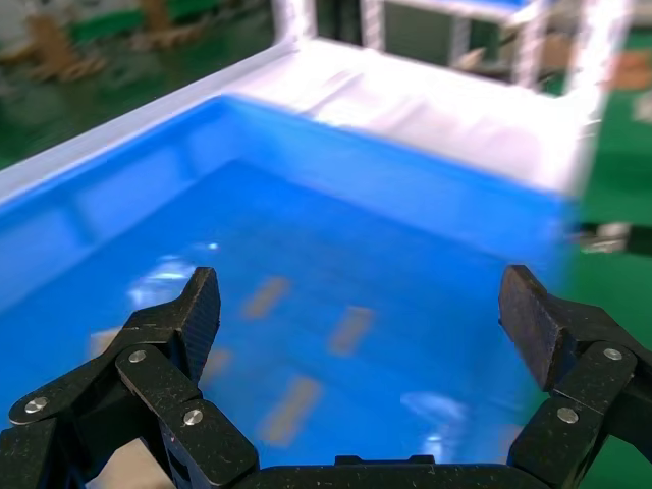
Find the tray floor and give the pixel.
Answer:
(384, 265)

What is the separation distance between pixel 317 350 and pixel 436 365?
81 millimetres

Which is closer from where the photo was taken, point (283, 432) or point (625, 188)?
point (283, 432)

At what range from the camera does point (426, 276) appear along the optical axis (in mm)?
356

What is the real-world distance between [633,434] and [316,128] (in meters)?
0.350

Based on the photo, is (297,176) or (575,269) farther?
(575,269)

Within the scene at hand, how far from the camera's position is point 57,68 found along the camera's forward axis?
3.065 metres

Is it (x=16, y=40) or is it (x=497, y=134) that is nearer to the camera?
(x=497, y=134)

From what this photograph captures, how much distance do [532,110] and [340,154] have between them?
29.0cm

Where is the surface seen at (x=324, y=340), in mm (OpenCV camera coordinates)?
(-1, 68, 313)

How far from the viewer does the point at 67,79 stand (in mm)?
3069

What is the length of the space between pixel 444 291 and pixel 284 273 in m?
0.128

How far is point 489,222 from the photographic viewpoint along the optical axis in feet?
1.192

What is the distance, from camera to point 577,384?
94 mm

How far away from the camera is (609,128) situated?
1148 millimetres

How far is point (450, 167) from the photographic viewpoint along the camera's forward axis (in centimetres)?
35.5

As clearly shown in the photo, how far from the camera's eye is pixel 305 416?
0.890 ft

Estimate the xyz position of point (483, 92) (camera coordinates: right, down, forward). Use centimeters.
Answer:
(20.5, -19.9, 57.7)
